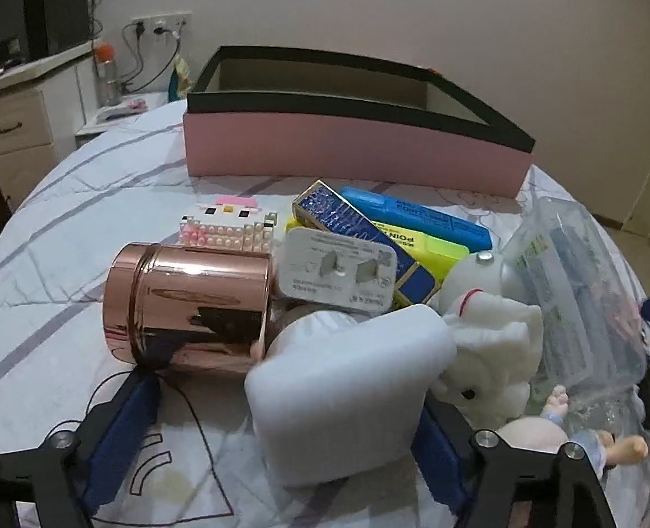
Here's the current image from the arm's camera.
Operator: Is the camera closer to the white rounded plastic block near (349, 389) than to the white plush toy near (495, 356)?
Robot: yes
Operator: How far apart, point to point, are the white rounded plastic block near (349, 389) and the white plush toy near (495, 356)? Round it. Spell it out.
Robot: six centimetres
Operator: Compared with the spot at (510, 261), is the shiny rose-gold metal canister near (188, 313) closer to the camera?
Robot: yes
